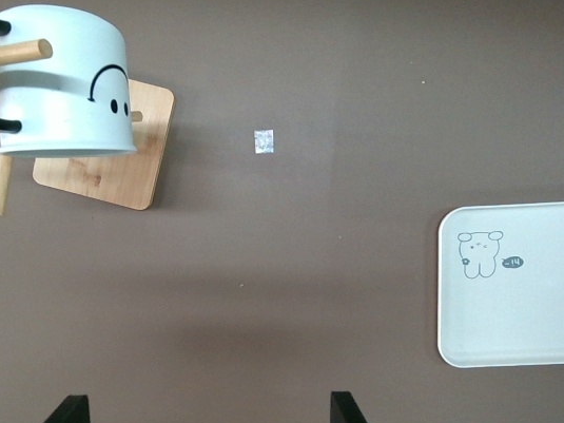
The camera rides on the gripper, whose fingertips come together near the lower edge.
Along its own axes, the gripper should go toward the cup at x=57, y=81 by 103 mm left and 158 mm up.
Looking through the camera, the small pale scrap at x=264, y=141 is about 534 mm away.
Taken left-right from the claw, the small pale scrap at x=264, y=141 is located 43 mm right.
Looking down the gripper's axis, the fingertips are behind the cup at x=57, y=81 by 102 mm.
